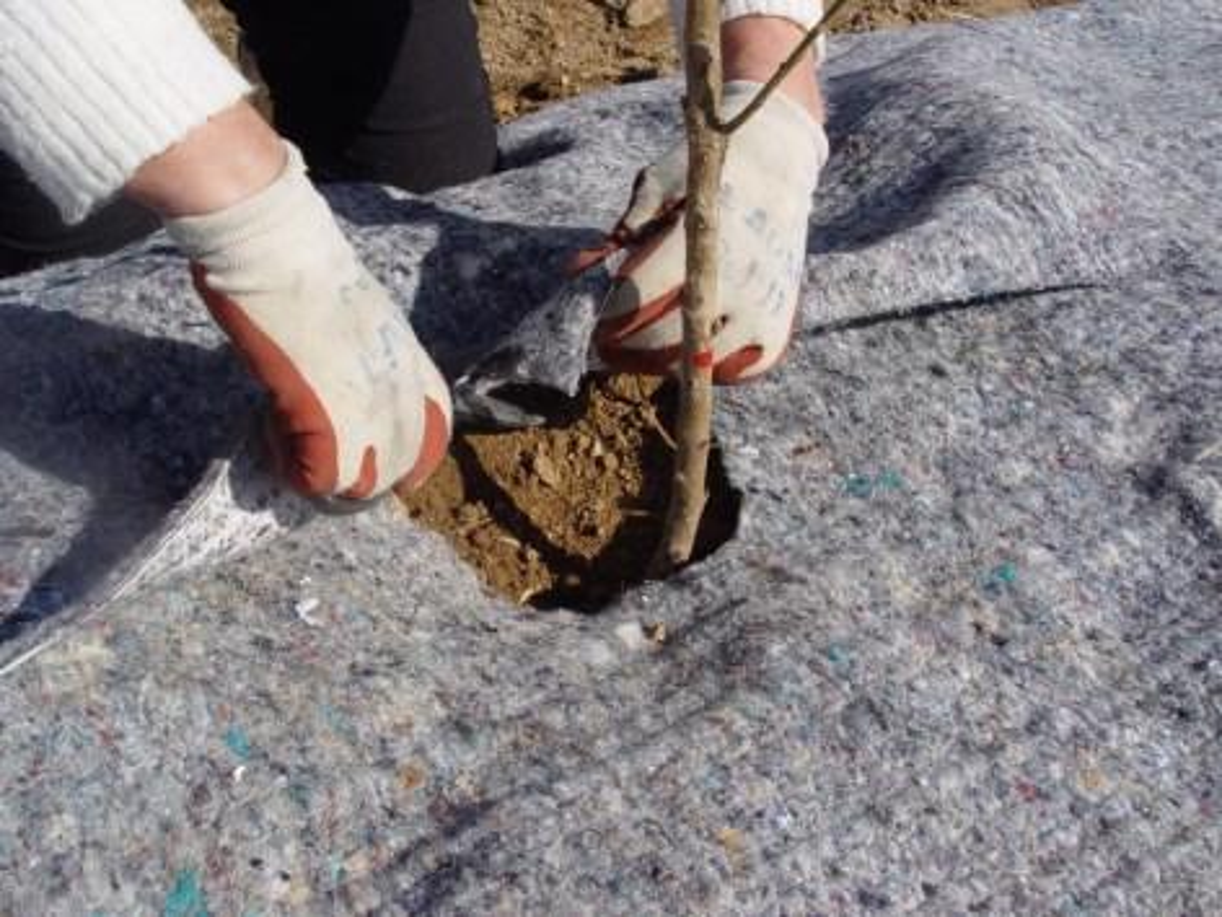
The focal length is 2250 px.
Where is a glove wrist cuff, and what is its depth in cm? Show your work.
Position in the image: (260, 224)
Edges: (182, 249), (324, 200)
Span in the image = √((324 − 182)² + (249 − 200)²) = 150 px
Real span ≈ 7.3 cm
Distance from the camera = focal length × real span ÷ span in the image = 2250 × 7.3 ÷ 150 = 109.5 cm
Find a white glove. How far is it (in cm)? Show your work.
Position in the image: (319, 343)
Edges: (239, 205), (407, 485)
Span in the image = √((407 − 239)² + (485 − 205)²) = 327 px
Real span ≈ 16.3 cm
Distance from the camera = focal length × real span ÷ span in the image = 2250 × 16.3 ÷ 327 = 112.2 cm
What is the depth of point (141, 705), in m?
1.093
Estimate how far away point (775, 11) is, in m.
1.245
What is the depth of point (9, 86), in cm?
105.7
